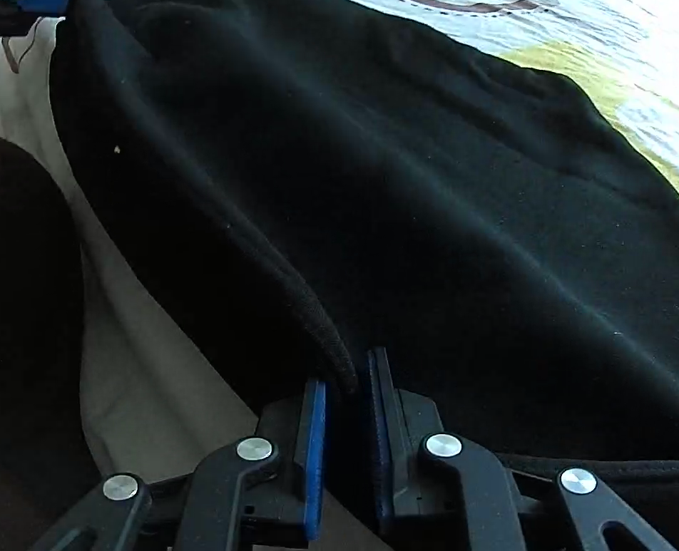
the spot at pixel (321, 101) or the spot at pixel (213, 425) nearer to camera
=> the spot at pixel (213, 425)
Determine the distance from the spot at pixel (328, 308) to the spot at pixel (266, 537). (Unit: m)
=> approx. 0.09 m
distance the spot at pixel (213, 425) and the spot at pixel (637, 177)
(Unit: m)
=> approx. 0.25 m
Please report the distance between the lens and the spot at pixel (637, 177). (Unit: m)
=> approx. 0.21 m
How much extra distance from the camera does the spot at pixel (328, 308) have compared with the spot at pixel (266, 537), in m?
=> approx. 0.08 m
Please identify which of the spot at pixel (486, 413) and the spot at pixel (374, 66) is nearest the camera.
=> the spot at pixel (486, 413)
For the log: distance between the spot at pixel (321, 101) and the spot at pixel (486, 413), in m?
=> approx. 0.15 m
